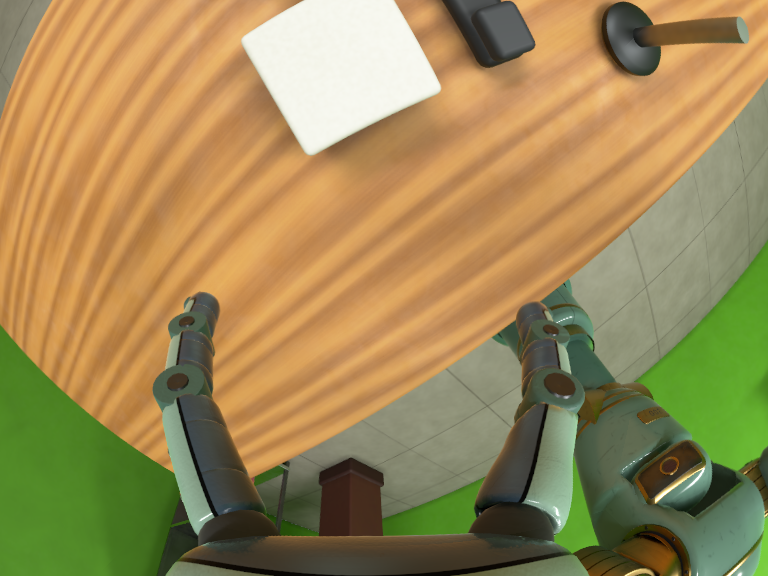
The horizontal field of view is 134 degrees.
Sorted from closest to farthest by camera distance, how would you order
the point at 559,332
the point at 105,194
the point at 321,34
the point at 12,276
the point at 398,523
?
the point at 559,332, the point at 321,34, the point at 105,194, the point at 12,276, the point at 398,523

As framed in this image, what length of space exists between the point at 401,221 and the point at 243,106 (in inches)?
8.51

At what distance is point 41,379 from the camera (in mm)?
1492

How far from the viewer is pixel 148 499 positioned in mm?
1729

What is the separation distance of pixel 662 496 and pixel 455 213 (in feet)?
1.312

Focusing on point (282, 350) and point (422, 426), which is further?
point (422, 426)

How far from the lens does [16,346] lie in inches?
54.74

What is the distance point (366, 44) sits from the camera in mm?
197

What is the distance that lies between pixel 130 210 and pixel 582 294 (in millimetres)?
1773

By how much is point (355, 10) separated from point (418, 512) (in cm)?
314.5

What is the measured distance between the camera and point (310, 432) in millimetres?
531

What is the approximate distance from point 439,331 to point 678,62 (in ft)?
1.783

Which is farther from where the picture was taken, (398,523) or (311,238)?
(398,523)

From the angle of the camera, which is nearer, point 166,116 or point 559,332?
point 559,332

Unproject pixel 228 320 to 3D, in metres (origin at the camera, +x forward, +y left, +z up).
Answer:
(0.411, 0.211, -0.044)

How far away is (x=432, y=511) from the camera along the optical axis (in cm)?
234.2

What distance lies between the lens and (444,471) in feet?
7.148

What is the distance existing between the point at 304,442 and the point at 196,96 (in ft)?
1.853

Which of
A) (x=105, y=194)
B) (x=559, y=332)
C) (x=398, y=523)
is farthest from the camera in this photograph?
(x=398, y=523)

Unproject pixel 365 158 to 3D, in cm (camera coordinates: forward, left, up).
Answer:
(32.4, 1.9, 13.5)

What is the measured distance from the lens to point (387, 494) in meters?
2.323

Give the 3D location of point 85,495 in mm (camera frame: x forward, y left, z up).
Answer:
(1308, 2148, -1493)

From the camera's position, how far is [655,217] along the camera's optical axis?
1.278 metres
